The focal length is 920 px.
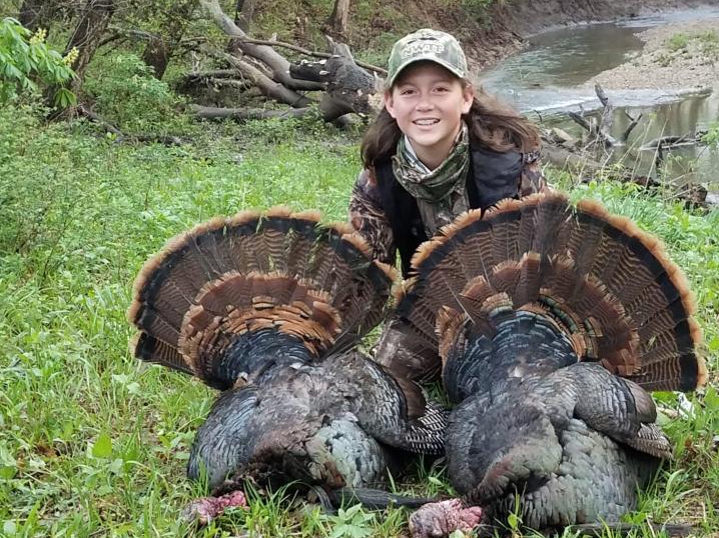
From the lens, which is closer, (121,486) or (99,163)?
(121,486)

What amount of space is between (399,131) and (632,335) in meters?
1.22

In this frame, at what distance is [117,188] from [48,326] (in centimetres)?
246

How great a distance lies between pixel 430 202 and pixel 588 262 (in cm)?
84

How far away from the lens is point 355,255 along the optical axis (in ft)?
10.5

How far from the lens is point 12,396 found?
3434 millimetres

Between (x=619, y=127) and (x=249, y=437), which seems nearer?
(x=249, y=437)

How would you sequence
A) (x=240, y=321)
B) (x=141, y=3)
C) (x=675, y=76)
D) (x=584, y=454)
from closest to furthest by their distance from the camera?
1. (x=584, y=454)
2. (x=240, y=321)
3. (x=141, y=3)
4. (x=675, y=76)

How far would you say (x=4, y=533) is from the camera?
2637mm

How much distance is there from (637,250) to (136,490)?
1766mm

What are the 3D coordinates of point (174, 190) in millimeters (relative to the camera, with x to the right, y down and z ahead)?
(-1285, -549, 6458)

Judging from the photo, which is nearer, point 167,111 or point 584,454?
point 584,454

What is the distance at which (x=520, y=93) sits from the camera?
57.6ft

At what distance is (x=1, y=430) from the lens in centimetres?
330

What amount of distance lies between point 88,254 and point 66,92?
8.50 ft

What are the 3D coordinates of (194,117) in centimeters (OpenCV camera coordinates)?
(-203, -188, 1143)

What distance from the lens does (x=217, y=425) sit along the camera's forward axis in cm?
295

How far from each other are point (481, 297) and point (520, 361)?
11.1 inches

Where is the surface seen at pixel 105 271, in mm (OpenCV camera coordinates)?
(-1298, 12, 4776)

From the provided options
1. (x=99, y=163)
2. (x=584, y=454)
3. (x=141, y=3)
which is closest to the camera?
(x=584, y=454)

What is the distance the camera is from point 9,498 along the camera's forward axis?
2936 millimetres

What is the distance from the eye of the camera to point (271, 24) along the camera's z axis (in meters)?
19.8

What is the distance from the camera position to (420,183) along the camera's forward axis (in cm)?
346
